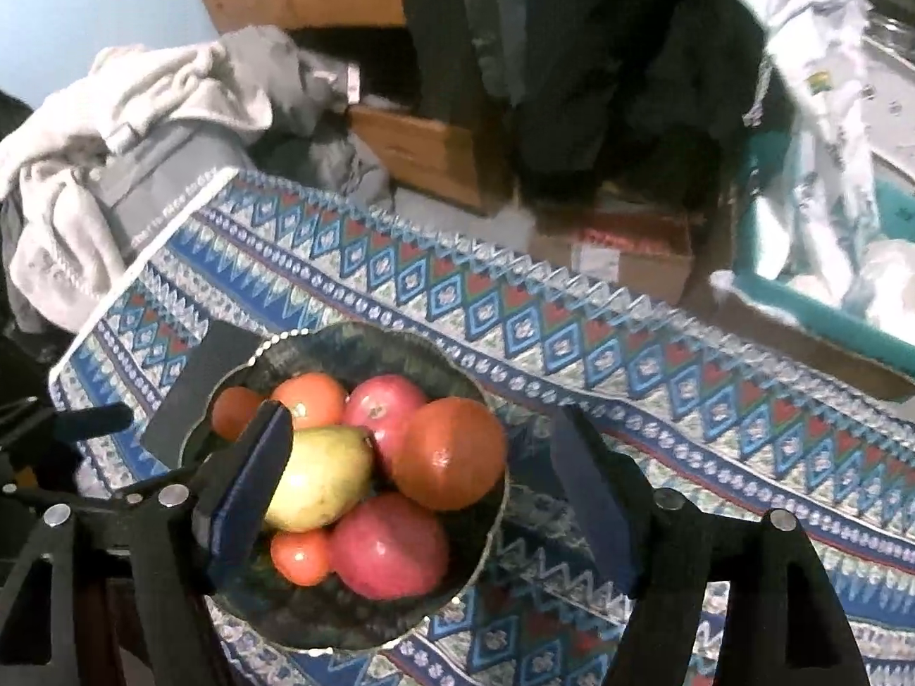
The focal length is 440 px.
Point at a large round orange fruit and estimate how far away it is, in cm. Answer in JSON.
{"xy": [451, 458], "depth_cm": 21.8}
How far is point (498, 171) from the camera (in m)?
0.837
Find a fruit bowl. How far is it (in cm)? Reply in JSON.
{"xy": [322, 618], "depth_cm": 24.1}
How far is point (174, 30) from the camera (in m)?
0.847
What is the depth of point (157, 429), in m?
0.354
